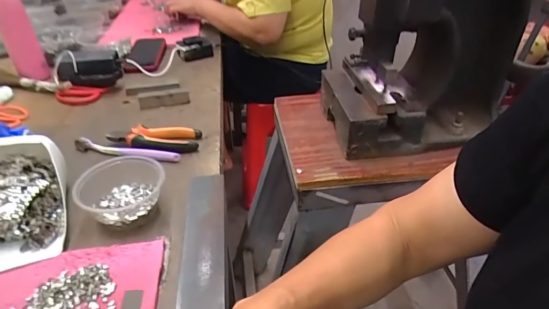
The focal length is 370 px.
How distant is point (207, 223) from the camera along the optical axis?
47.2 centimetres

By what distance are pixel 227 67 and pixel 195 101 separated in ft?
1.931

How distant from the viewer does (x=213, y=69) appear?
2.883 feet

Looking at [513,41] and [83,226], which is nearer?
[83,226]

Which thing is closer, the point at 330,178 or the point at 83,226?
the point at 83,226

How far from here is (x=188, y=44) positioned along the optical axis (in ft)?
3.022

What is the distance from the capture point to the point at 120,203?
488 mm

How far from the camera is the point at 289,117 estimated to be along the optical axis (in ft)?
2.487

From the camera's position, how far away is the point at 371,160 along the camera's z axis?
630 millimetres

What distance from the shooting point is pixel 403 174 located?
0.609 m

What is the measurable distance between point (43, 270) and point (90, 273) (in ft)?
0.197

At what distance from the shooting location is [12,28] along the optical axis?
2.508ft

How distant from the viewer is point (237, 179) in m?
1.460

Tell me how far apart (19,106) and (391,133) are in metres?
0.690

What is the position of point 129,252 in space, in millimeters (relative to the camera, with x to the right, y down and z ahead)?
(-166, 113, 425)

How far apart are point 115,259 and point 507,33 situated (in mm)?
638

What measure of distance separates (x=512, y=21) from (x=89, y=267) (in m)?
0.671

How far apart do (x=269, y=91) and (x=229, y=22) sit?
446 mm

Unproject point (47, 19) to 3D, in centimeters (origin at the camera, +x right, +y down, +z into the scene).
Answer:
(-65.1, -38.7, 106.3)

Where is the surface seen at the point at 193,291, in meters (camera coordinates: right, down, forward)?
(-0.085, 0.144, 0.391)

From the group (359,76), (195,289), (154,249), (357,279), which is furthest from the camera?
(359,76)

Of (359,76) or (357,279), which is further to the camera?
(359,76)

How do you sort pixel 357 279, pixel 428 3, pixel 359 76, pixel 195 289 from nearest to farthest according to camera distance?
pixel 357 279, pixel 195 289, pixel 428 3, pixel 359 76
